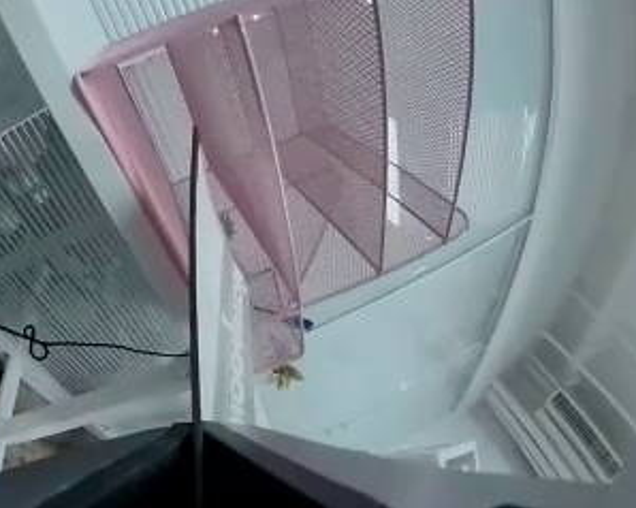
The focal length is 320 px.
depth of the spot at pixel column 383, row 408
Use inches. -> Depth: 81.7 inches.
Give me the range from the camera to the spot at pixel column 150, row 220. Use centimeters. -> The depth is 16.0 centimeters.
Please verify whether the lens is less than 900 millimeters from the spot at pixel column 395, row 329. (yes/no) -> no
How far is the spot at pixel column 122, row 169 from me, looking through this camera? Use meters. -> I'd estimate 0.139 meters.
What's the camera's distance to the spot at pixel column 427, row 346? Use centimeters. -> That's 183.1 centimeters.
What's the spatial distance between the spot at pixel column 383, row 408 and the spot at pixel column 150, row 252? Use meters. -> Estimated: 2.217 meters.
